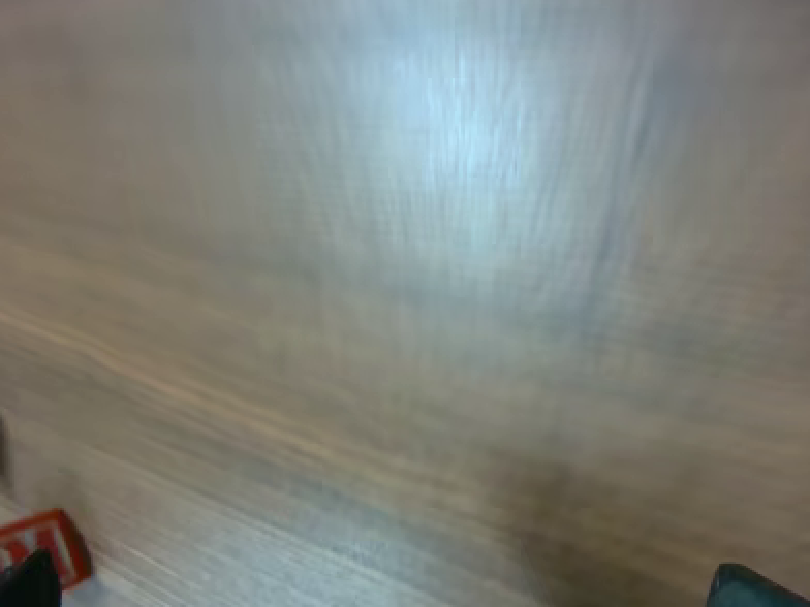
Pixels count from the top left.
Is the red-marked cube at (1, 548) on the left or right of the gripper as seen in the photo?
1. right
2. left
2
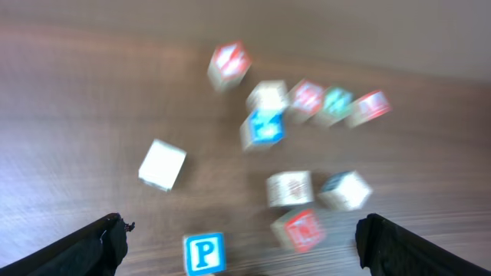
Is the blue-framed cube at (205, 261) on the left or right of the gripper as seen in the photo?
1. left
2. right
1
